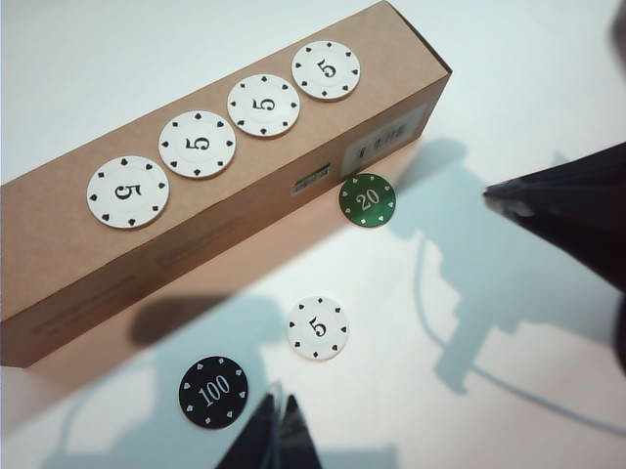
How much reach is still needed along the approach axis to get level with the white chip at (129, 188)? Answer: Still 5.4 in.
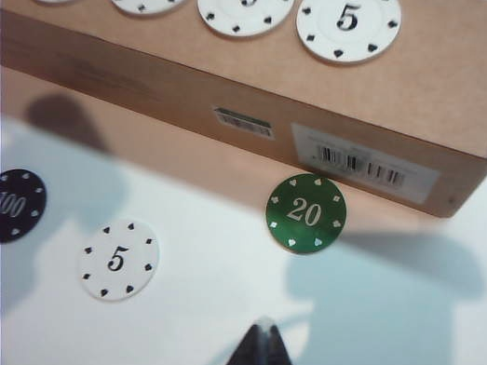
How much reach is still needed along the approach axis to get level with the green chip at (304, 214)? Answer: Still 3.8 in.
